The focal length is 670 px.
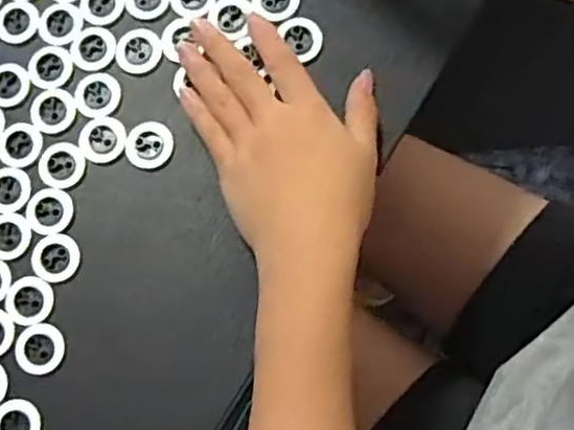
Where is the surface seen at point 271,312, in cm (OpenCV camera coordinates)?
(-0.9, 5.1, 34.5)

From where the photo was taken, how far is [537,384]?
0.464 metres

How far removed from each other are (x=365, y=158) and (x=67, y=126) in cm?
18.1

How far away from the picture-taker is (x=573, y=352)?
0.460m

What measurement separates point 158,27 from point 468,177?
31.2 cm

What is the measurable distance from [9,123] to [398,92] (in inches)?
9.27

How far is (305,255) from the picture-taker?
342 millimetres

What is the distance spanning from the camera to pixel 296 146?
0.356 metres

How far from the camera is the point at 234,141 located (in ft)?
1.255

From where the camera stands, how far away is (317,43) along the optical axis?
0.416m

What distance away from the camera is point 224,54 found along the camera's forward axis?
39.3 centimetres

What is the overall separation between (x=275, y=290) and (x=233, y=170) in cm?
7.5

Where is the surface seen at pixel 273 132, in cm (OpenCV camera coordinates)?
(-0.8, -4.2, 36.2)

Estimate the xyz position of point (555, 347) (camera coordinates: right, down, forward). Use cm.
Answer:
(18.2, 9.3, 46.7)

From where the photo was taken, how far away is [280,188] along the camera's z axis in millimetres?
349

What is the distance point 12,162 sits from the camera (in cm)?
40.0
